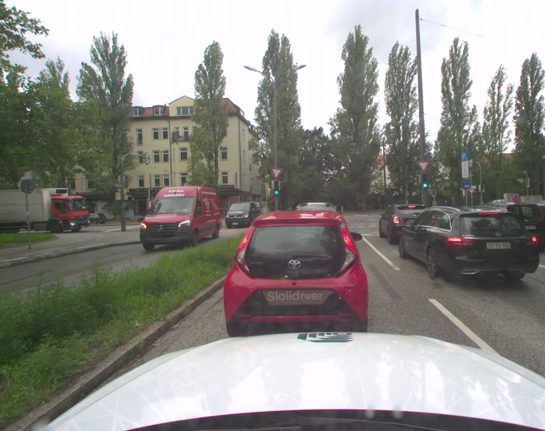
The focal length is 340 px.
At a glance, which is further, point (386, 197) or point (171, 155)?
point (171, 155)

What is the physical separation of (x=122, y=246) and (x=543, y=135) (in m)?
72.2

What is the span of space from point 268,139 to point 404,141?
22.6 meters

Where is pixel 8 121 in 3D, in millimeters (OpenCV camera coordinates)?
(-10966, -3981, 15951)

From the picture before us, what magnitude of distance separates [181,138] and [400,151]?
127ft

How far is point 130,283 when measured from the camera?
539cm

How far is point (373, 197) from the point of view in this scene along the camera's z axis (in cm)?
5713

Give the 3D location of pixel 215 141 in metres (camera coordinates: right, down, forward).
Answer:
(-8.63, -11.66, 54.96)

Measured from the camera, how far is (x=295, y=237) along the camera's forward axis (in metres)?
5.57

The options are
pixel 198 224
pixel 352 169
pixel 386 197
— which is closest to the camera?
pixel 198 224

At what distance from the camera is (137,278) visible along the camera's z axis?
556 cm

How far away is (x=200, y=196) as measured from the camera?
15369mm

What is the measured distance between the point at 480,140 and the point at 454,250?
5504 centimetres

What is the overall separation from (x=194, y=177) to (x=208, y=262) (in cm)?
4632

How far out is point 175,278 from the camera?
6.02 meters

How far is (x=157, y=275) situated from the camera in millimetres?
6125

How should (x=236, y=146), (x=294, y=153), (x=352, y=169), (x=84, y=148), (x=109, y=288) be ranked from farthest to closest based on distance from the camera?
1. (x=236, y=146)
2. (x=294, y=153)
3. (x=352, y=169)
4. (x=84, y=148)
5. (x=109, y=288)

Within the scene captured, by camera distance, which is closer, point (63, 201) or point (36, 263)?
point (36, 263)

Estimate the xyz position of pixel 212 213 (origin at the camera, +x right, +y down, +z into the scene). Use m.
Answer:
(-2.74, -0.13, 16.99)

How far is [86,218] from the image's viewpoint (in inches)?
1252

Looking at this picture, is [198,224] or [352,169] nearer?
[198,224]

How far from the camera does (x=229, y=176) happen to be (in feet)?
201

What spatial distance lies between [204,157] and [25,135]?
129 feet
